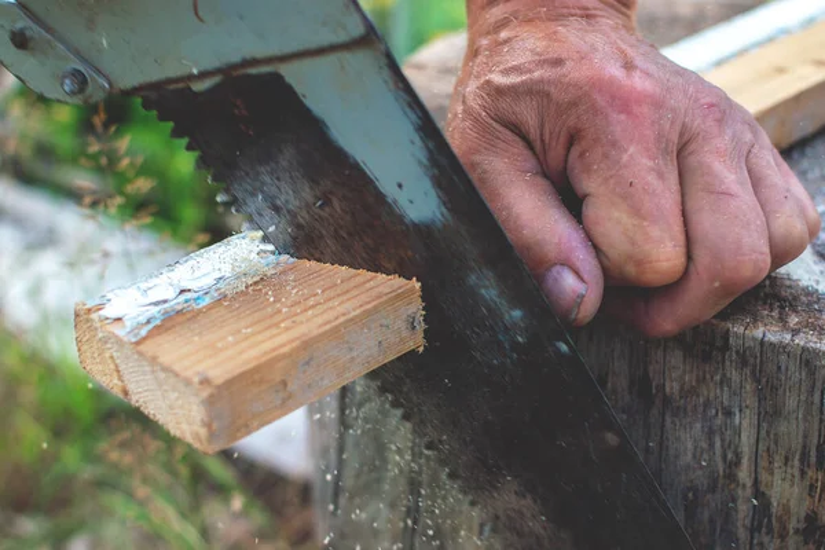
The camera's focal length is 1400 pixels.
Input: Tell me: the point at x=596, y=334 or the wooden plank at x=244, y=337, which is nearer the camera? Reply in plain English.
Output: For the point at x=596, y=334 versus the wooden plank at x=244, y=337, closer to the camera is the wooden plank at x=244, y=337.
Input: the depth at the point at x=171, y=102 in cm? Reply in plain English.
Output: From the look of it, the point at x=171, y=102 is 36.7 cm from the camera.
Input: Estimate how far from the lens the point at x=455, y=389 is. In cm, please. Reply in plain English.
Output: The point at x=455, y=389 lies at roughly 39.0 cm from the camera.
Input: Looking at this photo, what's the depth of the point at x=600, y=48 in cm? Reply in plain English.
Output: The point at x=600, y=48 appears at a camera distance of 40.4 cm.
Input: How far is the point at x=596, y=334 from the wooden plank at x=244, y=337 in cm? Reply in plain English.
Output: The straight-line distance between the point at x=596, y=334 and the wooden plank at x=244, y=337 is 12.8 cm.
